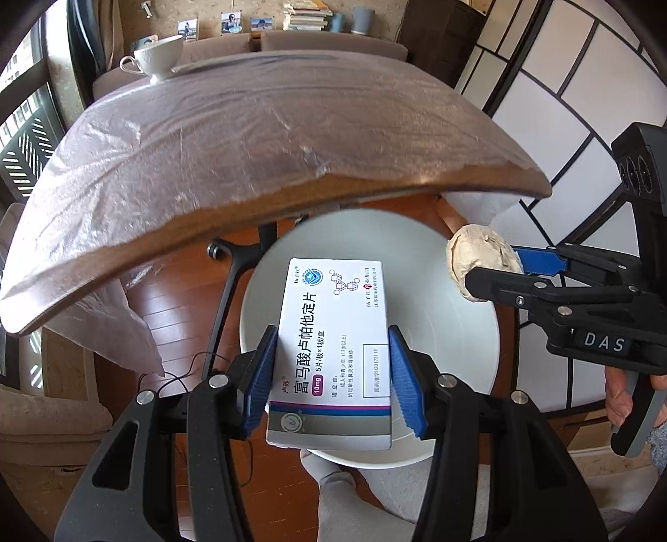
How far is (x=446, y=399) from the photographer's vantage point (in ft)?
0.22

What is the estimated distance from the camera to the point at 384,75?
0.33 meters

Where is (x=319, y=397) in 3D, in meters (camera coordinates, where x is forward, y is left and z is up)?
(0.094, 0.005, -0.050)

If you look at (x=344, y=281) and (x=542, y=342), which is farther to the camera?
(x=542, y=342)

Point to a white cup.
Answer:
(159,54)

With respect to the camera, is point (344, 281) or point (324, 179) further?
point (324, 179)

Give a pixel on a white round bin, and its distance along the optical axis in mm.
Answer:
(467, 334), 289 mm

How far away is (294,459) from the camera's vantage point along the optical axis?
2.393 ft

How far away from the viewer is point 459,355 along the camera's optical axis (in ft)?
0.95

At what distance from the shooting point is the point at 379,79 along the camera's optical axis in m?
0.31

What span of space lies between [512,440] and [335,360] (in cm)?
7.6

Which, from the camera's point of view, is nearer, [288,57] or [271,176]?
[271,176]

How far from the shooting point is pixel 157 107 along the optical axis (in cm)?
20.6

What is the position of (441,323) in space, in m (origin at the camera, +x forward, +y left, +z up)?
(0.333, -0.155, -0.071)

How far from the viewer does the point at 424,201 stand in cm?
136.4

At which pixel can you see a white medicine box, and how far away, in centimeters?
(334, 346), 10.7 centimeters

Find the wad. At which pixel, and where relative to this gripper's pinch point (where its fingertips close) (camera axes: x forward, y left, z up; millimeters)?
(480, 259), offset (8, -91, 43)

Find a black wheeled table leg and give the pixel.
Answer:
(234, 267)

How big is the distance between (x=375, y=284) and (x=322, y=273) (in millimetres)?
27

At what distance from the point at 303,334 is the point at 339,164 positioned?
0.13 metres

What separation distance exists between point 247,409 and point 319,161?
16.7cm

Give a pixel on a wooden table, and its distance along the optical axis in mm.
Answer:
[292, 138], 190 mm

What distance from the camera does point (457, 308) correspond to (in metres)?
0.31
